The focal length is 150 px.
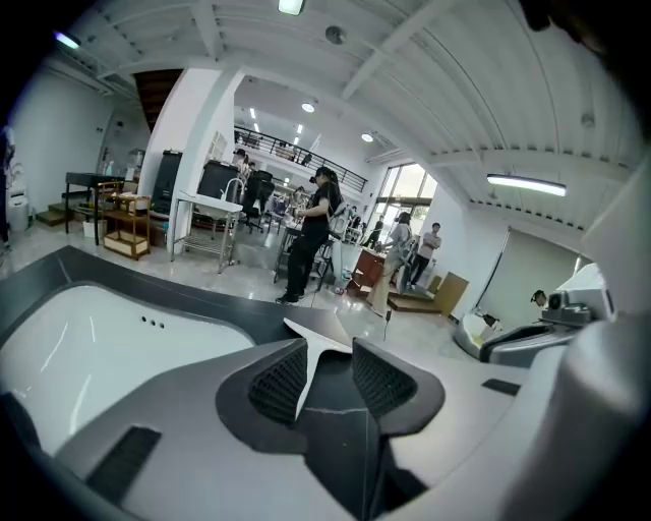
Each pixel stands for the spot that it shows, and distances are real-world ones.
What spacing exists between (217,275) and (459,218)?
5046 millimetres

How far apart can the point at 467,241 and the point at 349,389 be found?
4.329 meters

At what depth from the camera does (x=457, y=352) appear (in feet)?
5.532

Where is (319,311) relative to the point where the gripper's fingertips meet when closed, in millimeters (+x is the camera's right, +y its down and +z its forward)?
(-27, 71, 264)

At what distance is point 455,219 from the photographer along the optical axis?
10.582 ft

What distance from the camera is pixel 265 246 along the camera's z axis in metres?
2.216

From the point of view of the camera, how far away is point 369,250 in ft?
8.498

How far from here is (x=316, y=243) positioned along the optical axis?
1.494 m

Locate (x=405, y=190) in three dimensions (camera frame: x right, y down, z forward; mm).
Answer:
(3060, -2818, 5349)

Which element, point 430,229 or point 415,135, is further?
point 430,229

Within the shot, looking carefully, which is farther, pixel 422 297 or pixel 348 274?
pixel 422 297

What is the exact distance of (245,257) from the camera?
2011mm

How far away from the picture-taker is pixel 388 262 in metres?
2.214

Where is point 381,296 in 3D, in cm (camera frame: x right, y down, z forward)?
(82.5, 52.0, 222.4)

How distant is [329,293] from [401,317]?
1.236 m

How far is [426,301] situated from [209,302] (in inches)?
154.13

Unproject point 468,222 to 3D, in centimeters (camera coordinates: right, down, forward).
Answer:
(343.3, -97.7, 290.6)

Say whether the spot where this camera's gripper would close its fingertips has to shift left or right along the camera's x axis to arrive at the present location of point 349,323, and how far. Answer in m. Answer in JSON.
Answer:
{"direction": "right", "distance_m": 0.248}

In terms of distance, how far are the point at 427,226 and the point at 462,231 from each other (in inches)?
41.39

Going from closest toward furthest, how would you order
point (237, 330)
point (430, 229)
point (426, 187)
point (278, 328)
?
point (237, 330) → point (278, 328) → point (430, 229) → point (426, 187)

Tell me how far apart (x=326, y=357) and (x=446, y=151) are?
3212mm

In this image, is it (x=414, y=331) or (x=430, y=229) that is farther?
(x=430, y=229)

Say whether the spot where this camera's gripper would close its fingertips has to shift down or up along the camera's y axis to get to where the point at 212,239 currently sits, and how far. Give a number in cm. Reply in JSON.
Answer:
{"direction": "up", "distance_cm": 34.1}

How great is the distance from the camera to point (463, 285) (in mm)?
2818

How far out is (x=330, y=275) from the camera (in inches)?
104.87

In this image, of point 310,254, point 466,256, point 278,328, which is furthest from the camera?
point 466,256

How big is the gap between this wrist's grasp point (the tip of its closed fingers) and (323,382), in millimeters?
153
